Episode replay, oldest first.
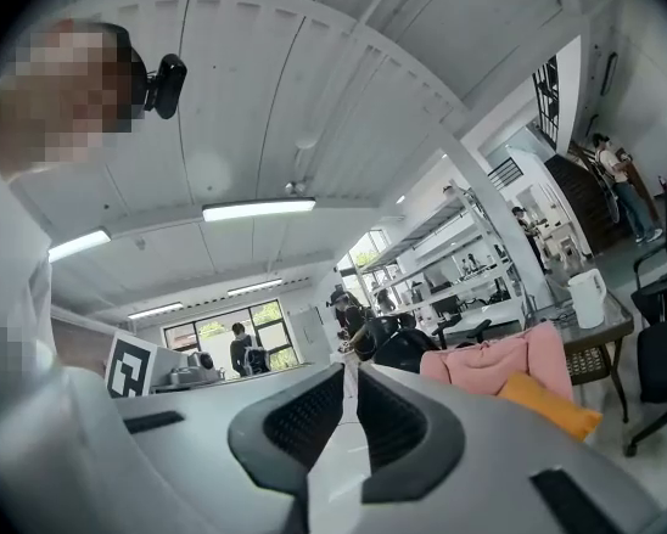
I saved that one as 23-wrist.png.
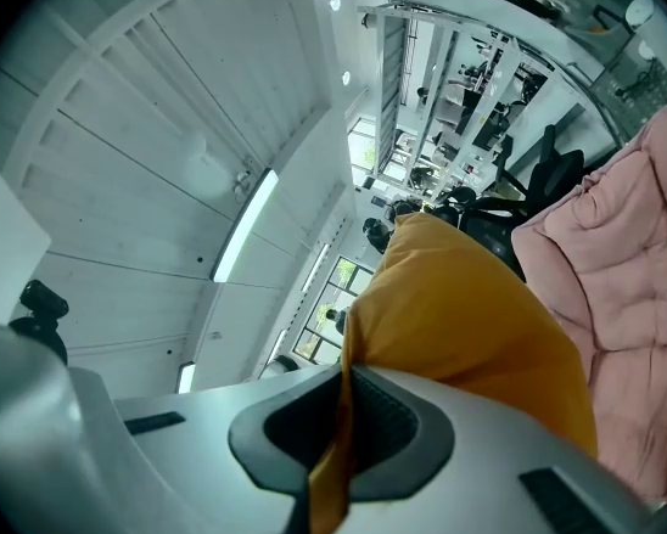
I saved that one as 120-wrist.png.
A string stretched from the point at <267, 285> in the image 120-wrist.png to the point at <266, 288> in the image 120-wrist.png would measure 0.08 m.
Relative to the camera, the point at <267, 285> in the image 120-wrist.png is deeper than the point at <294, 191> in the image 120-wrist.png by 0.62 m.
